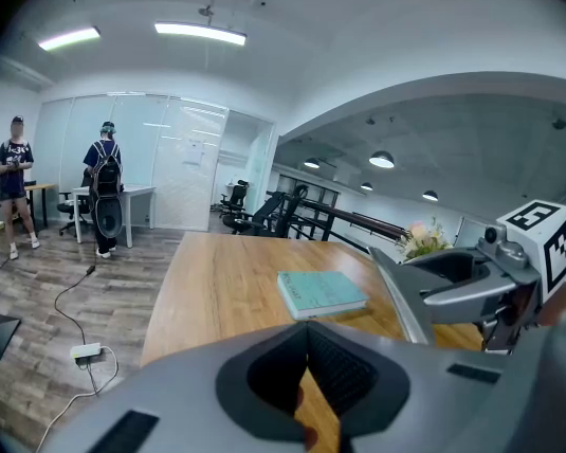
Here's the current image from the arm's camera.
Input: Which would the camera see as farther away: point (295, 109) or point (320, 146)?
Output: Point (320, 146)
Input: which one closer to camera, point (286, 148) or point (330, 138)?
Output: Point (330, 138)
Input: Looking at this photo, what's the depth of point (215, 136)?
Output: 2.71 m
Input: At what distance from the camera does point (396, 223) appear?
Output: 4.62 m
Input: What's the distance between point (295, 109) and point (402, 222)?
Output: 4.61 m
